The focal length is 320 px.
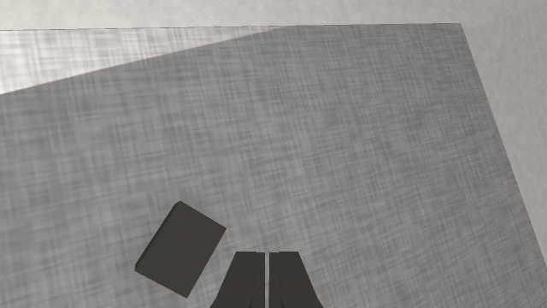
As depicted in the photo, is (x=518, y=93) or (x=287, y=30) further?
(x=518, y=93)

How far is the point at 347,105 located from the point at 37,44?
36.9 cm

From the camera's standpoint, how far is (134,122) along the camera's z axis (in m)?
0.336

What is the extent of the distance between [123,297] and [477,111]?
0.605m

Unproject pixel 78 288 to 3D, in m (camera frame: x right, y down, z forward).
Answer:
(-0.178, 0.122, 0.288)

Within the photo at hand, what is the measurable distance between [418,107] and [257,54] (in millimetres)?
275

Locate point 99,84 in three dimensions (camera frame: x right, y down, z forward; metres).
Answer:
(-0.182, -0.073, 0.331)

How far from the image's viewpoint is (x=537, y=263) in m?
0.536

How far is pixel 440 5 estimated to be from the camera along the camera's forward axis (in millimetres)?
2105

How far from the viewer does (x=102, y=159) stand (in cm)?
31.7

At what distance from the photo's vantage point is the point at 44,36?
0.321 metres

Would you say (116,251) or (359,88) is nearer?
(116,251)

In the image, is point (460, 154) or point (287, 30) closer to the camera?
point (287, 30)

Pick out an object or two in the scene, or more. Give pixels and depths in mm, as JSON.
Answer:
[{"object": "block", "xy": [180, 249], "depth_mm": 277}]

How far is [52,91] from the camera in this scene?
1.026 feet

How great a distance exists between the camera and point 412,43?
0.533 metres

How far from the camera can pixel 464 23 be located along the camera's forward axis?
7.087 feet

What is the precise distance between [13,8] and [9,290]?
1.289 metres
